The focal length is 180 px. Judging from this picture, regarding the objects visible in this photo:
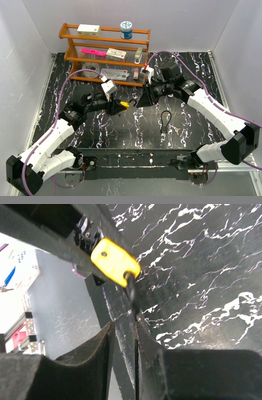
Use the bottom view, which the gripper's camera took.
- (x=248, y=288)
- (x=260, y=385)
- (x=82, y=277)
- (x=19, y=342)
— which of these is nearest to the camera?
(x=260, y=385)

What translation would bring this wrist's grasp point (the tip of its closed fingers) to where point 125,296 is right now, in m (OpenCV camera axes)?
(-0.009, -0.035, 0.318)

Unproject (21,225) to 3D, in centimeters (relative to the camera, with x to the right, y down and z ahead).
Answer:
(-8.1, -5.6, 13.1)

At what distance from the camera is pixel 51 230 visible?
0.172 meters

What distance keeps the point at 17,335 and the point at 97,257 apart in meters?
0.855

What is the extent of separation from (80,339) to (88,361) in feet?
1.698

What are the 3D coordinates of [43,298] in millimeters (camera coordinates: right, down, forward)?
(-358, -12, 724)

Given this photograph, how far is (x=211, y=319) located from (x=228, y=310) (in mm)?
35

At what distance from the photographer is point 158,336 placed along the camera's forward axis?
0.398 meters

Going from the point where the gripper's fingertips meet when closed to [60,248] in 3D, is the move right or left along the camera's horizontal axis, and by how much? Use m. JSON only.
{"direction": "left", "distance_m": 0.051}

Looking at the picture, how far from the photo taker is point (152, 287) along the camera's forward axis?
416 mm

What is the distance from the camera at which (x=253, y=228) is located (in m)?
0.300

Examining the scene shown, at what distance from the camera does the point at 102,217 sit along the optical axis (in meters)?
0.146

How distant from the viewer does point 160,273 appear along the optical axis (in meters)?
0.404

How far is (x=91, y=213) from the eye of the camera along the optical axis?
0.142 m

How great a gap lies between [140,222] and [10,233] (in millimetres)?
369

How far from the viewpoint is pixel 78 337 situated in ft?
1.864

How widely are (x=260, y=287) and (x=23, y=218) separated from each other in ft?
1.099

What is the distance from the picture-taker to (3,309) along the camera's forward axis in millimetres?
937

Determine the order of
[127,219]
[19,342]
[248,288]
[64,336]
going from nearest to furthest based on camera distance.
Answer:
[248,288] → [127,219] → [64,336] → [19,342]

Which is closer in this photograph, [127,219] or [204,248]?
[204,248]

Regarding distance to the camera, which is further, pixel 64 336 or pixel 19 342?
pixel 19 342

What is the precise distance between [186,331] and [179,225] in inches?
8.96

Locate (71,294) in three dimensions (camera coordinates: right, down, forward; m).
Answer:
(-0.201, -0.024, 0.605)

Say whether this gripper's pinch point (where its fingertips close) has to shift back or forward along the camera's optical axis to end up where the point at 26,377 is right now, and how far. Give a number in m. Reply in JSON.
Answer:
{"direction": "back", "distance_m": 0.114}

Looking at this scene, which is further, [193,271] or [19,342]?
[19,342]

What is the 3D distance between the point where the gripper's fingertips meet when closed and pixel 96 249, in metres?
0.069
